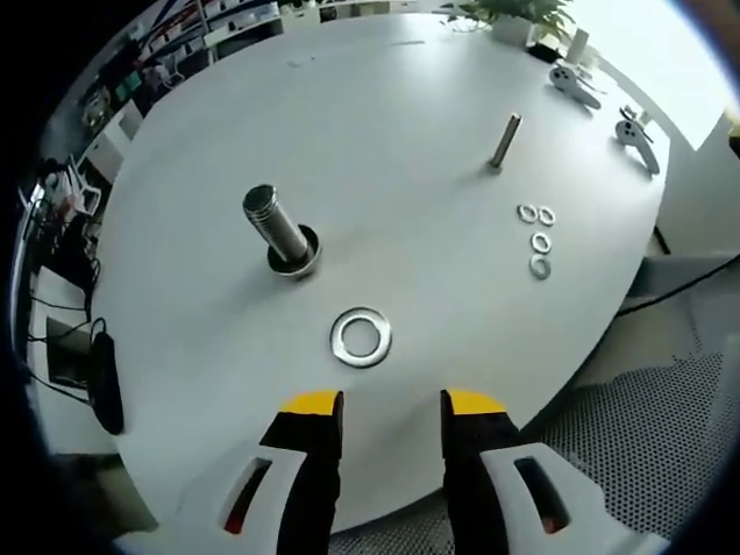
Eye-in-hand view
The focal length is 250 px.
Operator: Find the distance between the surface at x=389, y=324 and the camera. Answer in centimeters.
Robot: about 14.3 centimeters
Operator: Is the surface at x=514, y=246 in excess of 8 centimeters from the lens? (Y/N)
Robot: Y
Operator: How far away does the surface at x=512, y=432 sit from the point where this was shot in centimeters?
Robot: about 5.9 centimeters
Operator: Check whether the distance from the camera to the surface at x=186, y=280 is below 24 centimeters. (Y/N)
Robot: Y
Operator: Tell me the distance from the viewpoint to the surface at x=418, y=418. Answer in centimeters.
Robot: about 12.3 centimeters
